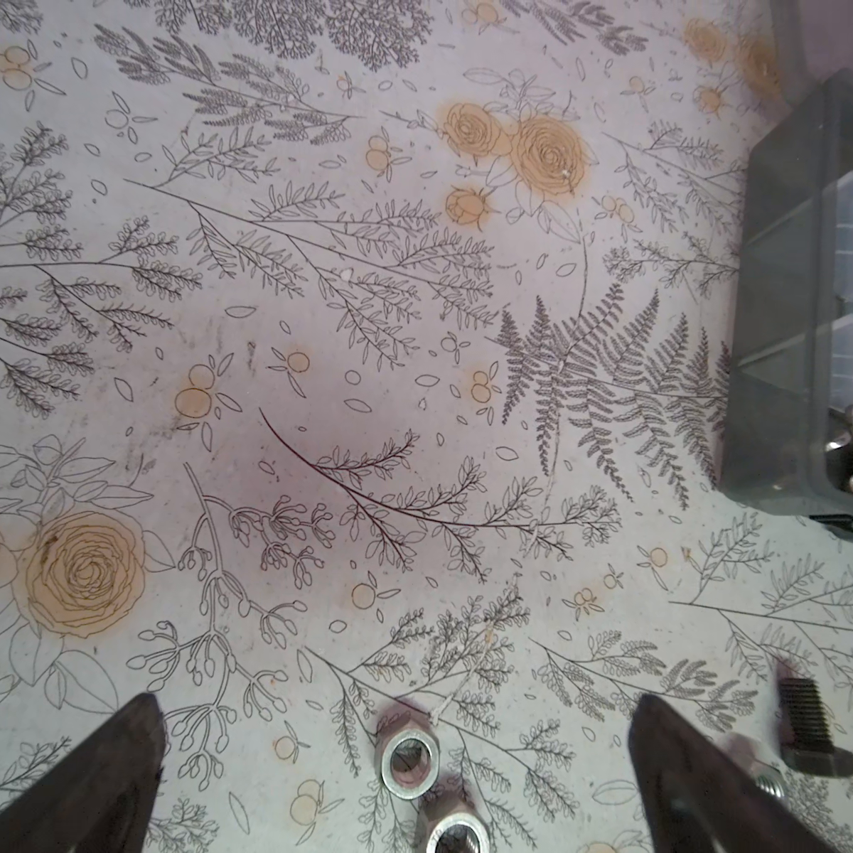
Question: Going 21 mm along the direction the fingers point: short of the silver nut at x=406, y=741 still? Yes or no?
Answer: yes

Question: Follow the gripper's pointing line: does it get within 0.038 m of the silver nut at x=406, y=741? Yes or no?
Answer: no

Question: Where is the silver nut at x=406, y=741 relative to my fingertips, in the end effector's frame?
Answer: right by 4 mm, down by 84 mm, forward by 52 mm

